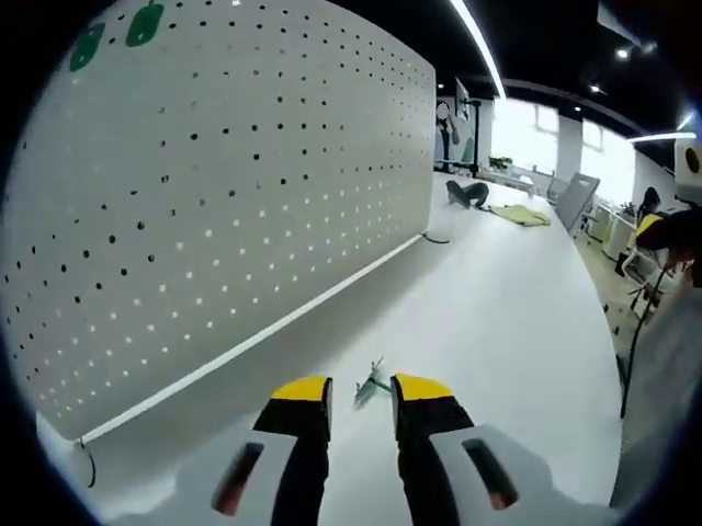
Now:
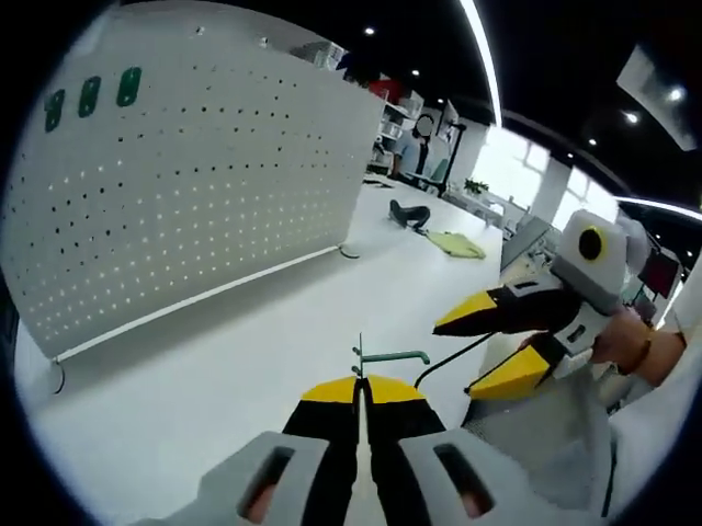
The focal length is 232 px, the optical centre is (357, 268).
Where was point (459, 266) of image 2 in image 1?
[535, 235]
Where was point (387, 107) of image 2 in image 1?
hidden
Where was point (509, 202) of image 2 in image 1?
[533, 171]
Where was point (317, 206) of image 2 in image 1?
[401, 185]
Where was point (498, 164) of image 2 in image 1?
[514, 135]
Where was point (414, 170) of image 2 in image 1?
[442, 156]
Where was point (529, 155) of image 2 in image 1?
[538, 118]
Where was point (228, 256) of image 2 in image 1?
[312, 259]
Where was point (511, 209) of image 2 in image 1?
[538, 178]
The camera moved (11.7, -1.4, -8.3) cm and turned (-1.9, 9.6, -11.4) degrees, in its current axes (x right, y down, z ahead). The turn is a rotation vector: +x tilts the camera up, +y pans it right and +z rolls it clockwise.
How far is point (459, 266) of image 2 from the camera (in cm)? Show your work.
Same point in image 1: (535, 235)
Lens distortion: too large to triangulate
Depth by eye: about 69.5 cm
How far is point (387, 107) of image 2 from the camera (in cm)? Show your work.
Same point in image 1: hidden, so can't triangulate
Depth by eye: about 352.4 cm
